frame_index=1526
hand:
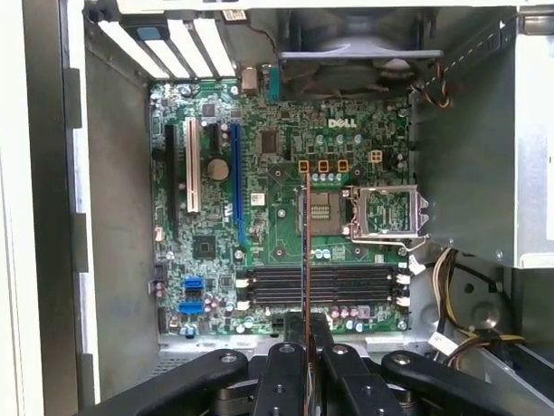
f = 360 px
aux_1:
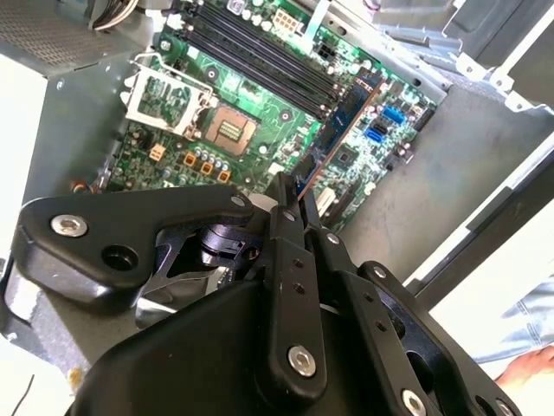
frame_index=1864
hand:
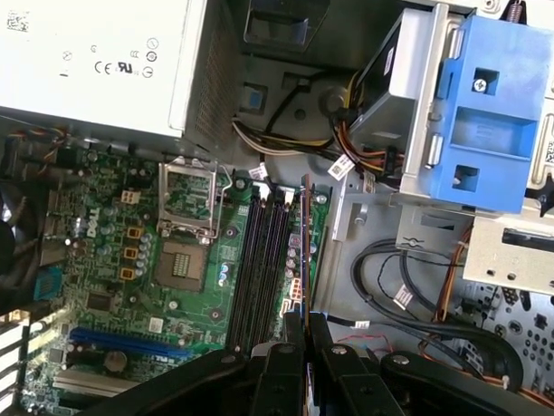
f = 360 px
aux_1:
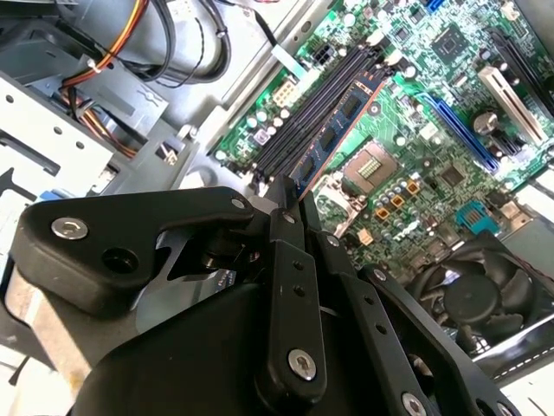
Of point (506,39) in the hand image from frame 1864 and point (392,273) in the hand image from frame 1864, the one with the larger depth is point (392,273) in the hand image from frame 1864.
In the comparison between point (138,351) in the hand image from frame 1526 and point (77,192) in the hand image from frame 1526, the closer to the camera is point (77,192) in the hand image from frame 1526.
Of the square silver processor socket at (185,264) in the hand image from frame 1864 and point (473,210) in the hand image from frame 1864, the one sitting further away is the square silver processor socket at (185,264) in the hand image from frame 1864.
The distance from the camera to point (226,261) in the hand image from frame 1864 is 315 mm.
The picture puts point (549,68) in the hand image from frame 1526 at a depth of 194 mm.
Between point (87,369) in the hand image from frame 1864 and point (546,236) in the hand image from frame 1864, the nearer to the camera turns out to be point (546,236) in the hand image from frame 1864.
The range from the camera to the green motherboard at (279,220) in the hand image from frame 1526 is 342 mm.
